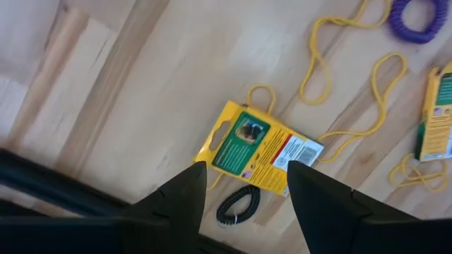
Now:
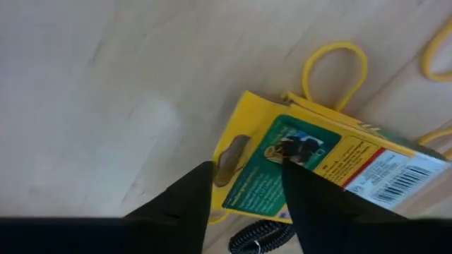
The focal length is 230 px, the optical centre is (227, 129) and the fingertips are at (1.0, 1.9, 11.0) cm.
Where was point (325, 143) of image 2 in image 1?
[264, 129]
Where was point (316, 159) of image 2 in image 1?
[260, 138]
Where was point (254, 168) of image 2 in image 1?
[230, 140]
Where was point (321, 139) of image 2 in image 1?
[261, 126]
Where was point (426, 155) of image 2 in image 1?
[312, 140]
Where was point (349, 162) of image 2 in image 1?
[276, 141]
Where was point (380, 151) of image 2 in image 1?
[289, 135]
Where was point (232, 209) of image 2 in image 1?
[216, 166]
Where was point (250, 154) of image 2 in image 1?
[228, 131]
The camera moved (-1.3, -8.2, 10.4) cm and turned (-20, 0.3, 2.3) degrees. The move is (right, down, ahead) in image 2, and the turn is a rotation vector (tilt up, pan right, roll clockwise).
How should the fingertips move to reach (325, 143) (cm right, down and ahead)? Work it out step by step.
Match in image 1: (264, 129)
Lens distortion: small
Without the rotation = (264, 129) rotated by (20, -0.3, -2.3) degrees = (263, 44)
Shift in y = 44 − 143 = -99 px
Pixels from centre = 44 − 129 = -85 px
Depth = (focal length × move down − pixels from centre × move ahead) / shift = (230 × (-8.2) − (-85) × 10.4) / (-99) = (-1886 − (-884)) / (-99) = -1002 / (-99) = 10.1 cm
Right of the camera = (x − centre x) × depth / focal length = (325 − 227) × 10.1 / 230 = 4.3 cm
Down from the camera = (y − centre y) × depth / focal length = (143 − 129) × 10.1 / 230 = 0.6 cm
Offset = (right, down, depth) − fingertips = (4.3, 0.6, 10.1) − (1.0, 1.9, 11.0) = (3.3, -1.3, -0.9) cm
Between the fingers? maybe
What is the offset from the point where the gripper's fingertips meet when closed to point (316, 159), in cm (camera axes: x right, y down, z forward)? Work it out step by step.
Match in image 1: (260, 138)
Lens distortion: small
Without the rotation = (260, 138) rotated by (20, -0.3, -2.3) degrees = (259, 54)
Shift in y = 54 − 159 = -105 px
Pixels from centre = 54 − 129 = -75 px
Depth = (focal length × move down − pixels from centre × move ahead) / shift = (230 × (-8.2) − (-75) × 10.4) / (-105) = (-1886 − (-780)) / (-105) = -1106 / (-105) = 10.5 cm
Right of the camera = (x − centre x) × depth / focal length = (316 − 227) × 10.5 / 230 = 4.1 cm
Down from the camera = (y − centre y) × depth / focal length = (159 − 129) × 10.5 / 230 = 1.4 cm
Offset = (right, down, depth) − fingertips = (4.1, 1.4, 10.5) − (1.0, 1.9, 11.0) = (3.1, -0.5, -0.5) cm
Between the fingers? maybe
